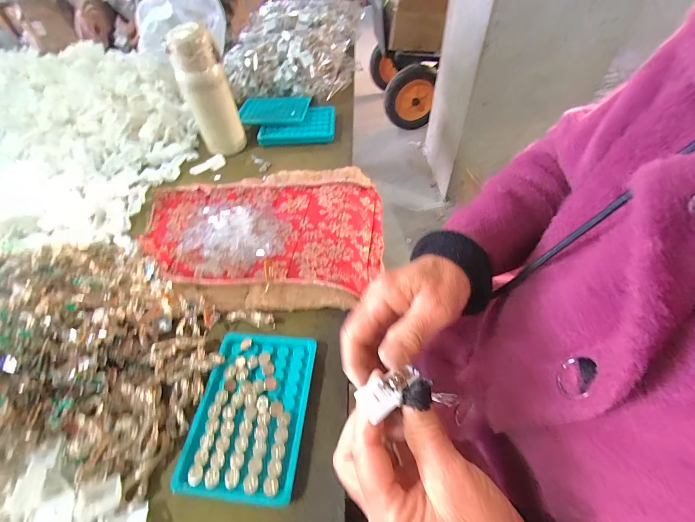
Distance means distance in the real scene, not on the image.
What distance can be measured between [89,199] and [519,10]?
1.144m

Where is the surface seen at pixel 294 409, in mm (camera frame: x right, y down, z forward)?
(-47, 130, 273)

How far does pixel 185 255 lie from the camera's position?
1.284ft

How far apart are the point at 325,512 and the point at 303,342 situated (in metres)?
0.135

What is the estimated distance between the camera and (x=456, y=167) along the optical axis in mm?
1257

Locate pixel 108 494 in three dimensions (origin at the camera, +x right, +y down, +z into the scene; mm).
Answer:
(-182, 177, 237)

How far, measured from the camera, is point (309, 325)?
1.089 ft

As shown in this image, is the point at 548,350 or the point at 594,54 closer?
the point at 548,350

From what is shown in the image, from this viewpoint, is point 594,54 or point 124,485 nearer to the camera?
point 124,485

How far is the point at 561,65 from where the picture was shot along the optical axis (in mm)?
999

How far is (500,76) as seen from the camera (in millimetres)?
993

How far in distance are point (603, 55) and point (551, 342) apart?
1.247 metres

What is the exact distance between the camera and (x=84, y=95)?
20.28 inches

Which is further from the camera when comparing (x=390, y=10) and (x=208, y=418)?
(x=390, y=10)

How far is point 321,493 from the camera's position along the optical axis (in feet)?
0.805

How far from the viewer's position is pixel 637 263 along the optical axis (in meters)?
0.147

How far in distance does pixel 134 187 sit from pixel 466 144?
1102 mm

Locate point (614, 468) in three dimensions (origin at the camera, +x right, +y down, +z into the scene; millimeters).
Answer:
(144, 112, 168)

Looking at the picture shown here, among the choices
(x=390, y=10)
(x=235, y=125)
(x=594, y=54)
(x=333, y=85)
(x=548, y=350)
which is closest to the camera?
(x=548, y=350)

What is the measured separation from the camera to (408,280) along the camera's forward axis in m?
0.239

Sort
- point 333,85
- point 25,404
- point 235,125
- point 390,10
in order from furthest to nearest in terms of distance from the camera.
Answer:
point 390,10, point 333,85, point 235,125, point 25,404

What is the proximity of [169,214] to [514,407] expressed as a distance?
0.468 m

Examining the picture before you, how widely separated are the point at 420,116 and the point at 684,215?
1851 mm
